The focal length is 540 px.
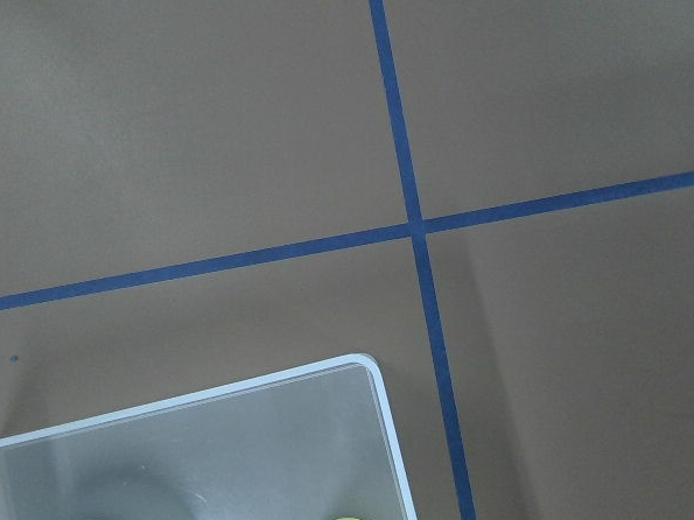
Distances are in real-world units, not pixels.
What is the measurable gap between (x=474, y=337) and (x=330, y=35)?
0.789 feet

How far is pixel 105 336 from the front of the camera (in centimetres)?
40.3

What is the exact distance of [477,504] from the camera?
0.367 metres

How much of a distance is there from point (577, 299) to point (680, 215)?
0.087 m

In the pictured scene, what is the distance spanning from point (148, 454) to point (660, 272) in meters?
0.379

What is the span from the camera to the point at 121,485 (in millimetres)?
393

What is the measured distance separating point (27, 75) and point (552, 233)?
415 mm

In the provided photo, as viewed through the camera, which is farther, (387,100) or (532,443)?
(387,100)

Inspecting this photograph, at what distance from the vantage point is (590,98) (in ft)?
1.231

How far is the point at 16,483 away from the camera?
0.402m

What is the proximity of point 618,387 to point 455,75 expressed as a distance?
24.1 centimetres

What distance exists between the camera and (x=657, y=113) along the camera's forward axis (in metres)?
0.370

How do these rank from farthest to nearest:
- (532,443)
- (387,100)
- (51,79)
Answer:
(51,79) > (387,100) > (532,443)

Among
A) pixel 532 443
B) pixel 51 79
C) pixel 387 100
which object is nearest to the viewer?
pixel 532 443

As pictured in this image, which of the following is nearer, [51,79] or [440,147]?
[440,147]

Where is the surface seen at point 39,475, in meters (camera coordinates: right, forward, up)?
(-0.231, 0.401, -0.162)

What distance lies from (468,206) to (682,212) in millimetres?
140

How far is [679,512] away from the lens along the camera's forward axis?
0.353 meters

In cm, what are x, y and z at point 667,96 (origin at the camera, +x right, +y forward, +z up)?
(21.7, 37.0, 11.1)

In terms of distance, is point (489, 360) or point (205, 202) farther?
point (205, 202)

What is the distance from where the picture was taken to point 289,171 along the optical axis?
1.298ft

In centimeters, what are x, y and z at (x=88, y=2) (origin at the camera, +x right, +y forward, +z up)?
(-20.2, 42.1, 20.1)

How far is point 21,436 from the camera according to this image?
0.299m
